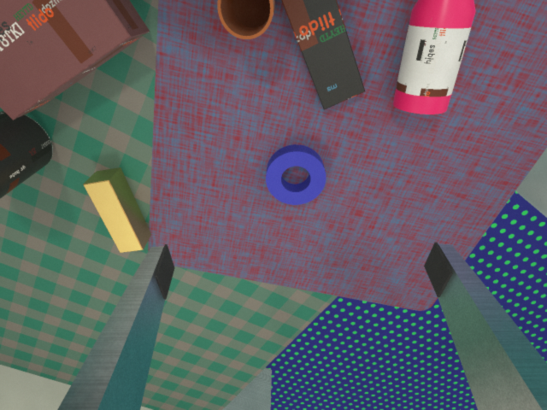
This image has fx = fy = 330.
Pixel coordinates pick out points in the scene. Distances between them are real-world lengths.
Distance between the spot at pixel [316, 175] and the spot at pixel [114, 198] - 8.7 inches
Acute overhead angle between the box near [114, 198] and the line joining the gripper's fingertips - 81 degrees
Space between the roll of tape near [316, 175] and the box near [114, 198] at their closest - 6.3 inches
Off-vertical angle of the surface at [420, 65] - 52 degrees
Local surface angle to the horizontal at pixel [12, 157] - 90 degrees
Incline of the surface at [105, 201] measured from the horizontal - 0 degrees
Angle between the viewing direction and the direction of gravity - 32 degrees
